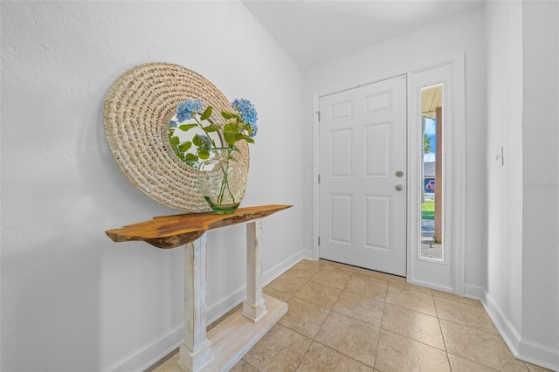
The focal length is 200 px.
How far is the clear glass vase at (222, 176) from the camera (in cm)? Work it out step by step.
Opposite edges: (222, 147), (222, 214)
Actual size: about 34.4 cm
Apparent size = 214 - 147 = 67 px
Depth = focal length * actual size / apparent size = 200 * 34.4 / 67 = 102.7 cm
